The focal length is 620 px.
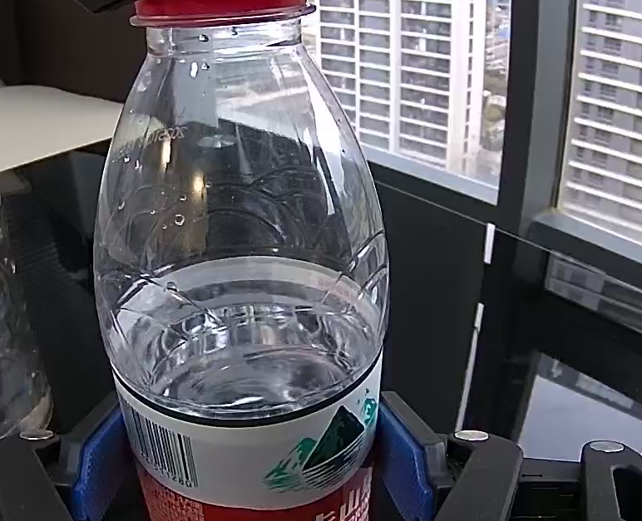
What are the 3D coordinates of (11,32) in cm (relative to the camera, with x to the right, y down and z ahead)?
(-70.0, -52.7, 123.5)

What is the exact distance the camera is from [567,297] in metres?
0.329

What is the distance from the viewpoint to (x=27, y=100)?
971mm

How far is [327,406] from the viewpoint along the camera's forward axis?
4.34 inches

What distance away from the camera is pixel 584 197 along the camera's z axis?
4.131 feet

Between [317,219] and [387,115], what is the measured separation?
1.492m

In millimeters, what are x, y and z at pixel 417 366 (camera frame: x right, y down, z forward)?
(45, 49, 283)

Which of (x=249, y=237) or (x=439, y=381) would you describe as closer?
(x=249, y=237)

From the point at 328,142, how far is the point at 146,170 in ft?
0.104

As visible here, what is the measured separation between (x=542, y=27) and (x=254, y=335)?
1134 millimetres

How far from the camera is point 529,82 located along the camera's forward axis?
3.646 ft

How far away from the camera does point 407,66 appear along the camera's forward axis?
1409 millimetres

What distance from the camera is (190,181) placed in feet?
0.329

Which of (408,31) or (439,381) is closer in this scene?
(439,381)

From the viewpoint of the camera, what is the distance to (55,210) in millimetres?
457

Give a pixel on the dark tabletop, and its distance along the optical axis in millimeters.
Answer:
(635, 411), 246 millimeters

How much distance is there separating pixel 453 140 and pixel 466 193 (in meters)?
0.125
